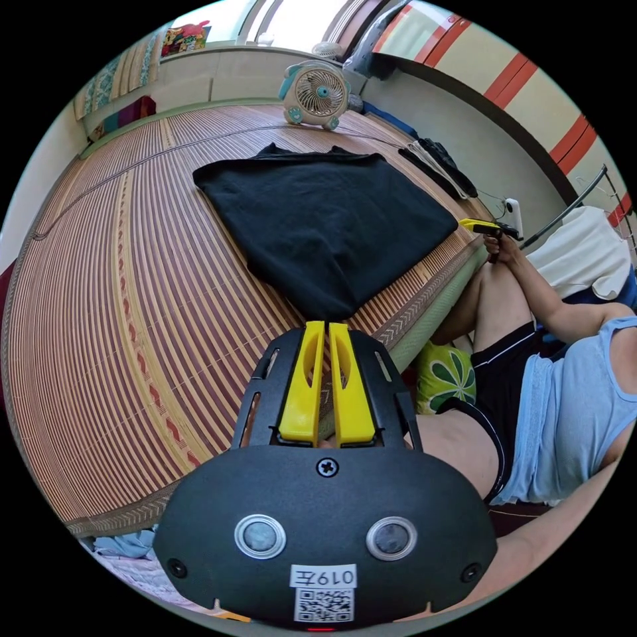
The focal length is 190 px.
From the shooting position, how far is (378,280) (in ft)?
1.047

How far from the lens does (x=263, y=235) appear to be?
0.263 meters

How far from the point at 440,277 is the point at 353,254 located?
284 mm

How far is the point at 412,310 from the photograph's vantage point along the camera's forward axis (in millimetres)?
346

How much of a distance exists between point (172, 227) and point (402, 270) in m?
0.447

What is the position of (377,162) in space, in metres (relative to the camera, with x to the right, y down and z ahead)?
(0.215, -0.610, 0.531)

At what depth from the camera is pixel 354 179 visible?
41.8 cm

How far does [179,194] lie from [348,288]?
39.8cm

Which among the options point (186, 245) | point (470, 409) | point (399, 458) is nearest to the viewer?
point (399, 458)

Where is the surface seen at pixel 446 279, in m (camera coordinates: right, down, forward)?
(0.344, -0.121, 0.439)

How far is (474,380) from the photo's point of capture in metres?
0.500

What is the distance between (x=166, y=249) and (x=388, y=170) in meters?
0.744

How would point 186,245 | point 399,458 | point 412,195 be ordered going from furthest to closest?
point 412,195, point 186,245, point 399,458

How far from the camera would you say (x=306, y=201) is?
0.321m

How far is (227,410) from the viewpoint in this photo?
184 millimetres

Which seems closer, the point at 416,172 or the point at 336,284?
the point at 336,284

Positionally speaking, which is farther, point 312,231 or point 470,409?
point 470,409

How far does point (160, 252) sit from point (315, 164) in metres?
0.419

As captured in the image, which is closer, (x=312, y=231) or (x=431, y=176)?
(x=312, y=231)

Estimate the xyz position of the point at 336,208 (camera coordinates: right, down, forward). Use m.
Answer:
(0.031, -0.237, 0.342)

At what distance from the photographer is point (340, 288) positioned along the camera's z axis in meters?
0.280

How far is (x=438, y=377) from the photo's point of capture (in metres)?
0.481

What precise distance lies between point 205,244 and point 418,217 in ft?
1.825
